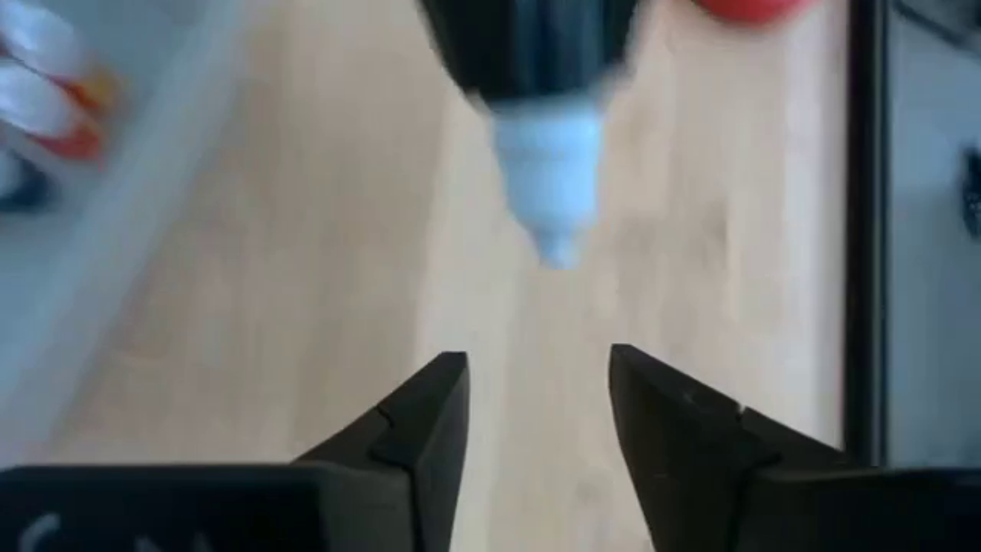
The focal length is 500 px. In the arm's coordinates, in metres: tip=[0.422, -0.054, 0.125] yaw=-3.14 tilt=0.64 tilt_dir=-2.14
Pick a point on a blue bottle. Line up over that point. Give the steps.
Blue bottle: at (532, 52)
Going straight down, the gripper lands at: (414, 363)
Error right in the picture ~ -0.025 m, after correcting for the viewing angle (in raw pixels, the point is right of the landing spot)
Error up in the picture ~ 0.039 m
Picture right, in the arm's axes = (cos(yaw), sin(yaw)) = (cos(-3.14), sin(-3.14)) = (-1.000, -0.002)
Picture up, in the arm's axes = (-sin(yaw), cos(yaw)) = (0.002, -1.000)
Move = error right * picture right + error up * picture up = -0.025 * (-1.000, -0.002) + 0.039 * (0.002, -1.000) = (0.025, -0.039) m
Target = tip + move = (0.422, -0.054) + (0.025, -0.039) = (0.447, -0.093) m
Length of the move = sqrt(0.025**2 + (-0.039)**2) = 0.046 m
Already lined up (within 0.02 m)? 0.046 >= 0.02, so no
